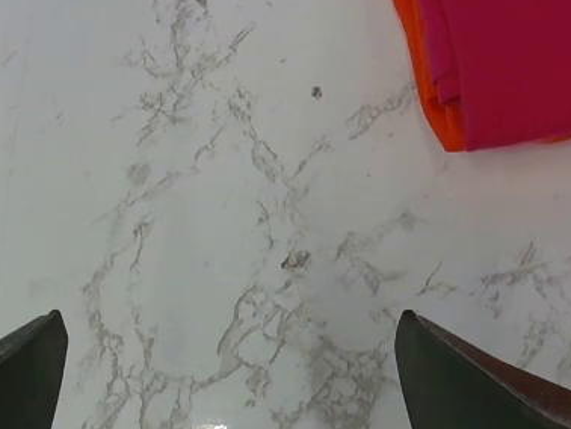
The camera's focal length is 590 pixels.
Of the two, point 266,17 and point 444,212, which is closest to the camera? Point 444,212.
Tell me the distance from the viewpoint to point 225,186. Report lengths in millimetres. 281 mm.
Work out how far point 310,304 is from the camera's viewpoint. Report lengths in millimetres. 251 mm.
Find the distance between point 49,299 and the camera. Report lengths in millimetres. 283 mm.
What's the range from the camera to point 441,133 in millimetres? 233 mm.
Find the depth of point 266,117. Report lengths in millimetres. 289 mm.
